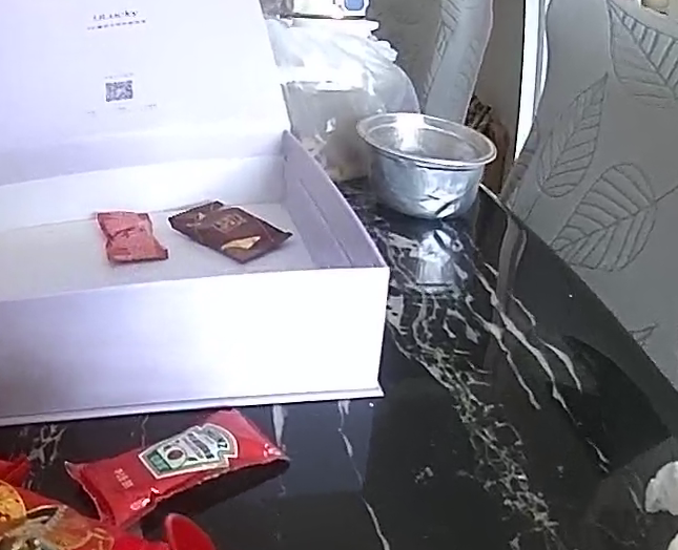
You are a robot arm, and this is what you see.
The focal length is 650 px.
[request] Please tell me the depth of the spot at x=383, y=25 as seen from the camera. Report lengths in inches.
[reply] roughly 38.7 inches
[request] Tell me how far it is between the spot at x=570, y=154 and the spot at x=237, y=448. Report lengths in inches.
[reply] roughly 19.4 inches
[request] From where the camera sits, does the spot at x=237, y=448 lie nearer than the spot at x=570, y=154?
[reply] yes
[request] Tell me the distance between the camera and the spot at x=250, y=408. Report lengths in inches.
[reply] roughly 10.4 inches
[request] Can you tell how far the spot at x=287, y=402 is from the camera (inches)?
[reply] roughly 10.6 inches
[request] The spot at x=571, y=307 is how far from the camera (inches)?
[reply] roughly 15.0 inches
